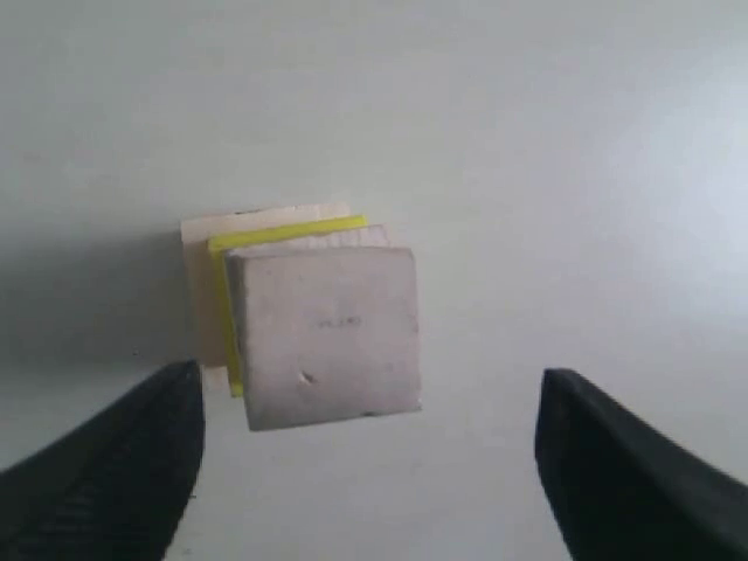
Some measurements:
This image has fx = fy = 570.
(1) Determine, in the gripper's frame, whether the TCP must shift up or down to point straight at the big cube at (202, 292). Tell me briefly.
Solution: It's down in the gripper's frame.
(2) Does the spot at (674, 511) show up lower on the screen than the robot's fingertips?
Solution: Yes.
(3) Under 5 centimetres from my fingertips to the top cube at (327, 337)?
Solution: Yes.
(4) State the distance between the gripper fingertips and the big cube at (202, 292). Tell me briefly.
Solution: About 16.3 centimetres from the big cube at (202, 292).
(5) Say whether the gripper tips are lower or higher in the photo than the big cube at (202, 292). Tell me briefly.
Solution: The gripper tips are lower in the photo.
